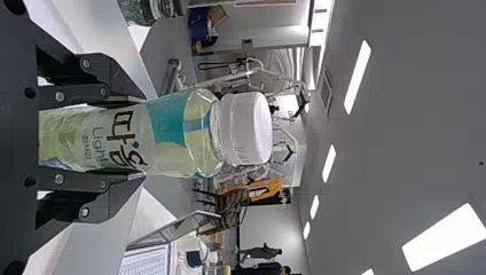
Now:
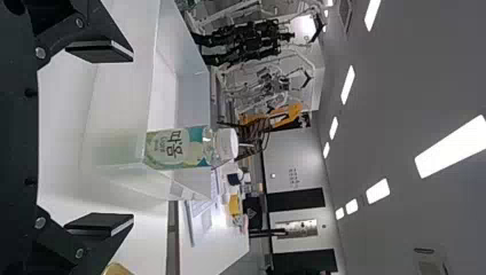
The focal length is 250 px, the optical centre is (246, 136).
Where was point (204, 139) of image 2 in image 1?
moved
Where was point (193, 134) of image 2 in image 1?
moved
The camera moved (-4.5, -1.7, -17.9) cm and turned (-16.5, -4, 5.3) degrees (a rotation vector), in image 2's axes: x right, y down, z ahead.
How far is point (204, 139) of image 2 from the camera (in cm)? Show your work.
Same point in image 1: it moved, so can't triangulate
Depth: about 31.0 cm
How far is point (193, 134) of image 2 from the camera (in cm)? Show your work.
Same point in image 1: it moved, so can't triangulate
Depth: about 31.2 cm
